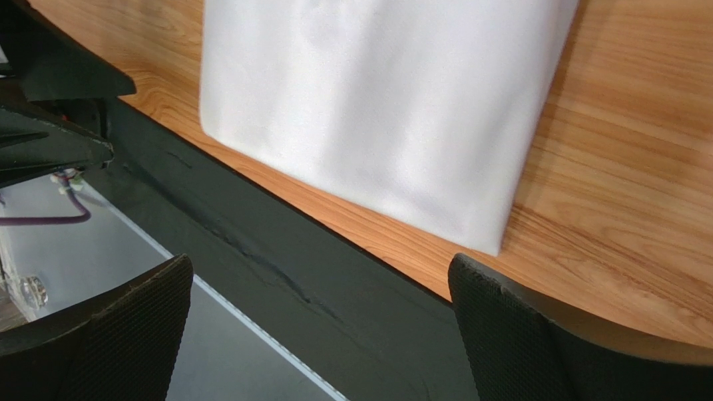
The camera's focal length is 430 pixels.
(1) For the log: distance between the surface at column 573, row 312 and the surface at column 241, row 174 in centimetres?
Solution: 25.8 cm
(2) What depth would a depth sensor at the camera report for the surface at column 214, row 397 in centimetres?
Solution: 43.2 cm
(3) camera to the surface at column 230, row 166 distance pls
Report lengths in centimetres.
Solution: 31.4 cm
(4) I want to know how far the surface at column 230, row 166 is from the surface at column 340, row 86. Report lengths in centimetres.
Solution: 12.9 cm
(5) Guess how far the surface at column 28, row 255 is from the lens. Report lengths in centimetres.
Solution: 66.8 cm
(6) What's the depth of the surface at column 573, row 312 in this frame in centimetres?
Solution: 9.2 cm
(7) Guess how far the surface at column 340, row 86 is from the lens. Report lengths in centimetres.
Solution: 22.3 cm
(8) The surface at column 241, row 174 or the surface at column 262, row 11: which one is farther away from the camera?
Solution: the surface at column 241, row 174
